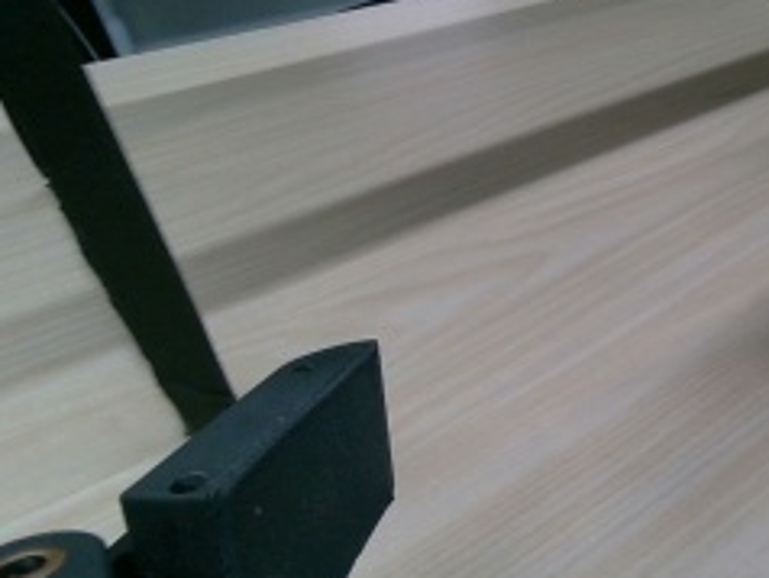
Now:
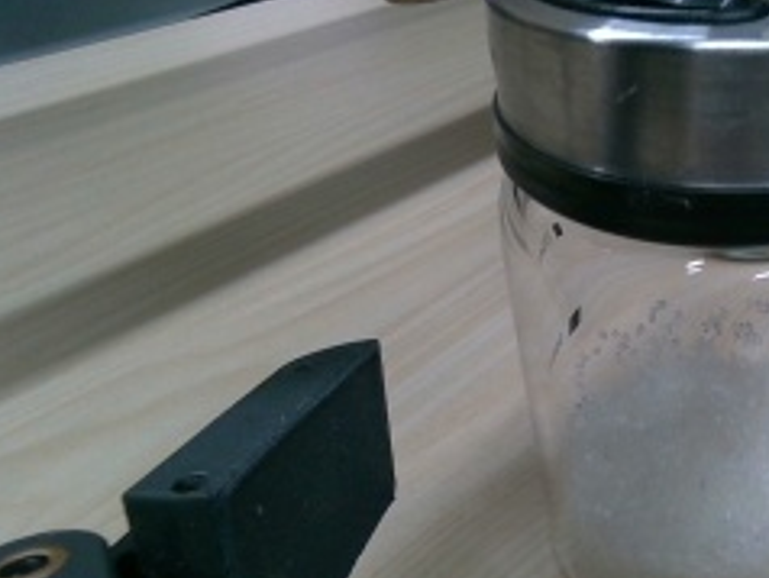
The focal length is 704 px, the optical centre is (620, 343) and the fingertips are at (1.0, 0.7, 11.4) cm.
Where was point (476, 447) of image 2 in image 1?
[729, 319]
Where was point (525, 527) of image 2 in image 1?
out of view
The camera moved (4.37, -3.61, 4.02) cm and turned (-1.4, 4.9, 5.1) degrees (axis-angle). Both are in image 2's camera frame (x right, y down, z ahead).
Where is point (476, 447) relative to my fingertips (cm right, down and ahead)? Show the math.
In image 1: (729, 319)
Lens distortion: small
Corrected for the turn = (729, 319) rotated by (1.4, -4.9, -5.1) degrees = (665, 295)
Disparity in x = 665 - 476 = 189 px
Pixels from centre = 665 - 620 = 45 px
Depth = (focal length · move right - pixels from centre · move ahead) / disparity = (704 · 4.37 - 45 · 4.02) / 189 = (3076.48 - 180.9) / 189 = 2895.58 / 189 = 15.3 cm
Right of the camera = (x - centre x) · depth / focal length = (476 - 620) · 15.3 / 704 = -3.1 cm
Down from the camera = (y - centre y) · depth / focal length = (447 - 343) · 15.3 / 704 = 2.3 cm
From the fingertips = (right, down, depth) - fingertips = (-3.1, 2.3, 15.3) - (1.0, 0.7, 11.4) = (-4.1, 1.6, 3.9) cm
Between the fingers? no
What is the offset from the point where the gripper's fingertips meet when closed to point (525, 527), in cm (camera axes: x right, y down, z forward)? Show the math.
In image 1: out of view, so can't triangulate
Depth ≈ 13.7 cm
Right of the camera = (x - centre x) · depth / focal length = (525 - 620) · 13.7 / 704 = -1.8 cm
Down from the camera = (y - centre y) · depth / focal length = (527 - 343) · 13.7 / 704 = 3.6 cm
From the fingertips = (right, down, depth) - fingertips = (-1.8, 3.6, 13.7) - (1.0, 0.7, 11.4) = (-2.8, 2.9, 2.3) cm
Between the fingers? no
